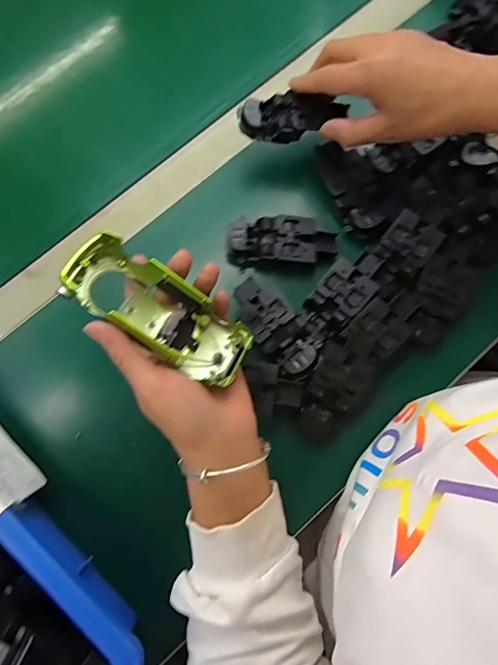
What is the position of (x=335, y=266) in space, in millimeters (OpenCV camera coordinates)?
(77, -59, 380)

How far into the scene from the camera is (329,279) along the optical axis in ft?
1.249

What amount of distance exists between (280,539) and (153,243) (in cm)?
32.9

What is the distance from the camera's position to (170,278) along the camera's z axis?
0.997 ft

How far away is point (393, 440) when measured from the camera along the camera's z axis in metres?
0.345

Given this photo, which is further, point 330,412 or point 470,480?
point 330,412

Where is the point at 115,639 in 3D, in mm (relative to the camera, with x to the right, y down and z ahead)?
(-87, 199, 277)

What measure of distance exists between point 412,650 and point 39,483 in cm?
28.4

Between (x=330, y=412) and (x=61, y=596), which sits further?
(x=330, y=412)

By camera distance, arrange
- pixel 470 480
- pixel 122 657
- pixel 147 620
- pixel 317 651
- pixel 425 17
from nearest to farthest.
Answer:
1. pixel 470 480
2. pixel 122 657
3. pixel 317 651
4. pixel 147 620
5. pixel 425 17

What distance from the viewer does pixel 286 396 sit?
0.361m

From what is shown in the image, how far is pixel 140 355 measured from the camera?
286 mm

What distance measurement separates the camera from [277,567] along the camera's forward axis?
0.973 ft

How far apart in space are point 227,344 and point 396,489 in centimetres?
15.2

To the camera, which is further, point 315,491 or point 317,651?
point 315,491

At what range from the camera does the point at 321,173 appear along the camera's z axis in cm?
39.6

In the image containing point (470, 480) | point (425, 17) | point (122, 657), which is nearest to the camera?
point (470, 480)

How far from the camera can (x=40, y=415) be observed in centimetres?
51.1

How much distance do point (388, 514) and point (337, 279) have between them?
197 millimetres

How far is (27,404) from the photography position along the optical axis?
502 millimetres

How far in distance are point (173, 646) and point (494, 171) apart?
19.32 inches

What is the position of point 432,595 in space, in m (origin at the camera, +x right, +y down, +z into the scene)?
(0.091, 0.130, 0.212)

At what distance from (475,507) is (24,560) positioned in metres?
0.280
